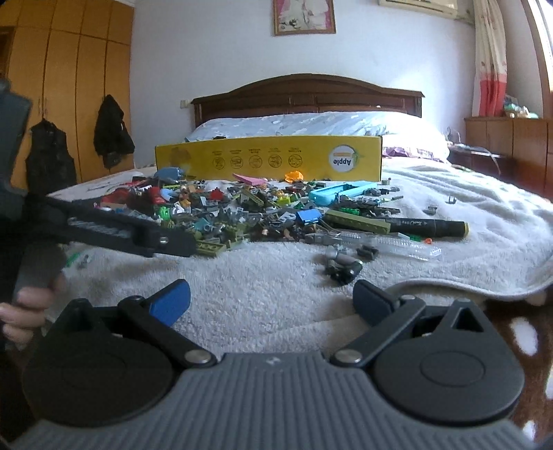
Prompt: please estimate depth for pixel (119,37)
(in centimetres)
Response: 200.6

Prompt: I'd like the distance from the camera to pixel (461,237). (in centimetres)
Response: 19.9

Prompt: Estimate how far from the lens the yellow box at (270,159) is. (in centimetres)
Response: 51.1

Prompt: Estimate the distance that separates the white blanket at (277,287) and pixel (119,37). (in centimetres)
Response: 335.0

